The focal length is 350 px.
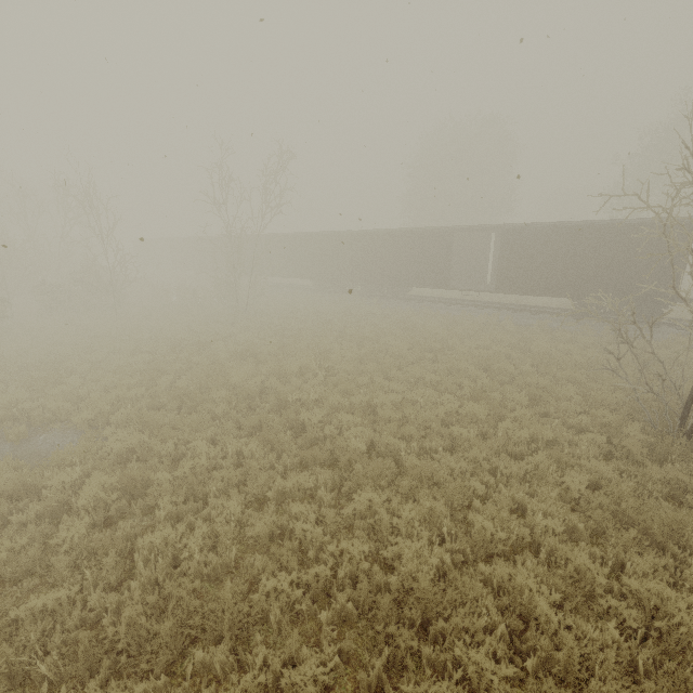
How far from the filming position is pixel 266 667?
399cm

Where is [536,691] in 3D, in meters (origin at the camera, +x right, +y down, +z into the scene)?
(2.05, 3.72, 3.74)

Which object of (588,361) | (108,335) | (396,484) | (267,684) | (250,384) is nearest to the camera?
(267,684)

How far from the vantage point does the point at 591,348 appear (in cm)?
1443

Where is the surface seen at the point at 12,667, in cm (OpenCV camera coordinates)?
(-370, 355, 383)

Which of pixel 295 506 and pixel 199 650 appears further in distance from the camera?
pixel 295 506

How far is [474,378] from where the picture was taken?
38.0 feet

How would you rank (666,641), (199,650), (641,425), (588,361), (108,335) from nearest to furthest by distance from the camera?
(199,650), (666,641), (641,425), (588,361), (108,335)

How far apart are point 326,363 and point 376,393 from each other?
118 inches

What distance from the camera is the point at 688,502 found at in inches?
245

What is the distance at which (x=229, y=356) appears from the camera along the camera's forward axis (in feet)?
46.0

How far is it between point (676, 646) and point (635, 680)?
35.3 inches

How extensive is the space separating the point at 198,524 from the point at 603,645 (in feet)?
18.7

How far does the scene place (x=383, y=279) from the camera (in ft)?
82.0

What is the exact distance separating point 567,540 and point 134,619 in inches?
247

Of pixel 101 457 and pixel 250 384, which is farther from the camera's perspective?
pixel 250 384

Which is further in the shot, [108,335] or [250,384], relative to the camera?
[108,335]

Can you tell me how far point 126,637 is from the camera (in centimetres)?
415

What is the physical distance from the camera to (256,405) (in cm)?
1013

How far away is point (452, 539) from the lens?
5.70m

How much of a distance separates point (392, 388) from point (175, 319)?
1534 cm
